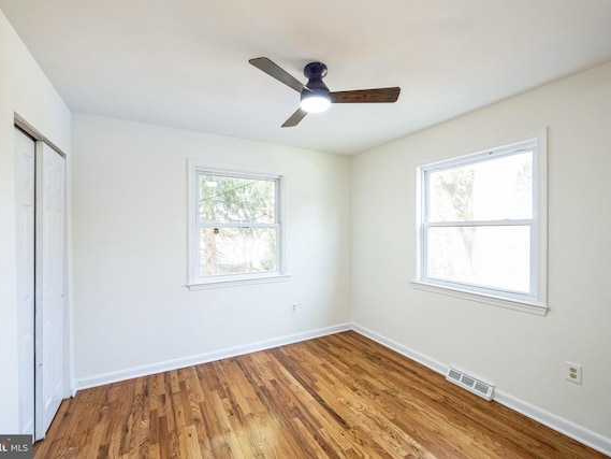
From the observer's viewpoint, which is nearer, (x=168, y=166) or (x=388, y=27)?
(x=388, y=27)

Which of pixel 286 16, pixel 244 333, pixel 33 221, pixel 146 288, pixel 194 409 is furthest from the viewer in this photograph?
pixel 244 333

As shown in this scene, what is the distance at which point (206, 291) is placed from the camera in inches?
120

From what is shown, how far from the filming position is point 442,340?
2.81m

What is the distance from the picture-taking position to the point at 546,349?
2.09 m

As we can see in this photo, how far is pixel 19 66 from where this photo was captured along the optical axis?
59.2 inches

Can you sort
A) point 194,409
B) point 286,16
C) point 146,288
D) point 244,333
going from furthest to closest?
1. point 244,333
2. point 146,288
3. point 194,409
4. point 286,16

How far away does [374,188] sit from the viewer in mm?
3648

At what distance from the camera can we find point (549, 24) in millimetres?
1463

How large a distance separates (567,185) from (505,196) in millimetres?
442

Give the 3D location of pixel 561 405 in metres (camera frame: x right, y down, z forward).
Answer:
(1.81, 1.25, 2.01)

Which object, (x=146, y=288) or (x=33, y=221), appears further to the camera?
(x=146, y=288)

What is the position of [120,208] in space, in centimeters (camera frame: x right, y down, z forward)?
(-174, -20, 262)

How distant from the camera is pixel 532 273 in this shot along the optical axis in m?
2.21

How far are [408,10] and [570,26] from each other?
0.89m

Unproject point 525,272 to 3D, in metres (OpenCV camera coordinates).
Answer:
(1.77, 0.35, 2.29)

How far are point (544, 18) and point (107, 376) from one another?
404 cm

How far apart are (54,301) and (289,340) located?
2.37m

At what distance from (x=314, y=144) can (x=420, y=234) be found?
1647mm

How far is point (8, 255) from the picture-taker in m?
1.36

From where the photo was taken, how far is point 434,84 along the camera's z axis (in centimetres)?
205

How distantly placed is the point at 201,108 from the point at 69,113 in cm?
114
